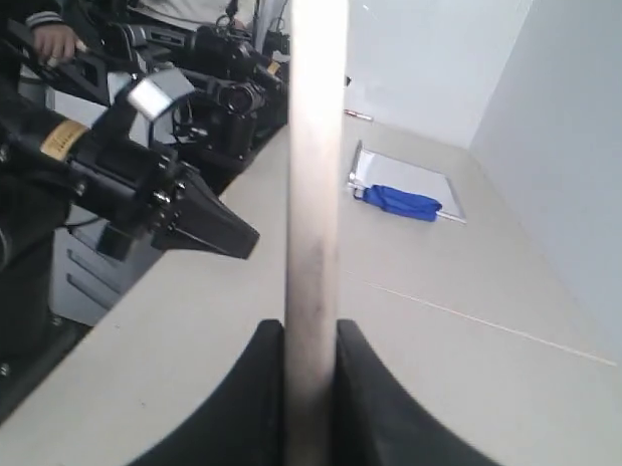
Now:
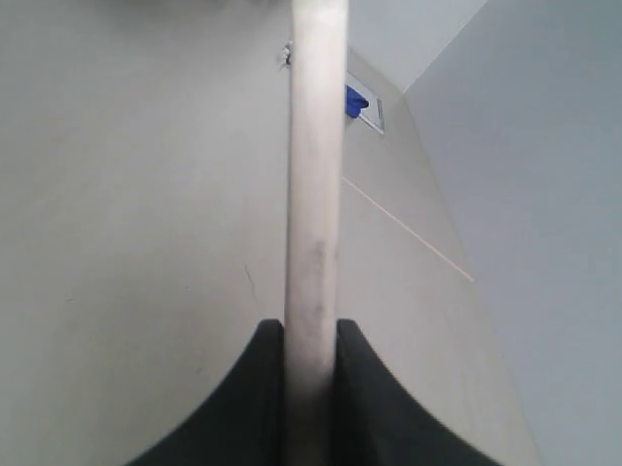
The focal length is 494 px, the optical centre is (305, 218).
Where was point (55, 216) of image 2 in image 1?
out of view
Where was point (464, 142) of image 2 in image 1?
[550, 205]
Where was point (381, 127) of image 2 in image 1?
[461, 214]
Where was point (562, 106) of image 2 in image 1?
out of view
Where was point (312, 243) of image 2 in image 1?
moved
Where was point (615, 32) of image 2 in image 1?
out of view
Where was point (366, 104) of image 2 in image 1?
[440, 206]
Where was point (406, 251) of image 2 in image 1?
[539, 374]
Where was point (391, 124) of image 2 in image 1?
[469, 205]
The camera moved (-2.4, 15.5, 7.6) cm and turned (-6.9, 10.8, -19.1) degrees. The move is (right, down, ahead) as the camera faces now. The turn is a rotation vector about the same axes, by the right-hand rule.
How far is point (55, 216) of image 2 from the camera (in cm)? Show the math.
Match in image 1: out of view, so can't triangulate
Estimated depth ≈ 31.3 cm
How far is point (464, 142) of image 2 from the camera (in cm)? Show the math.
Match in image 1: (550, 205)
Lens distortion: small
Corrected for the turn = (550, 205) rotated by (6.9, -10.8, 19.1) degrees = (445, 210)
Disparity in y = 210 - 142 = 68 px
Pixels from centre = 210 - 218 = -8 px
Depth = (focal length · move down - pixels from centre · move ahead) / disparity = (494 · 15.5 - (-8) · 7.6) / 68 = (7657 - (-60.8)) / 68 = 7717.8 / 68 = 113.5 cm
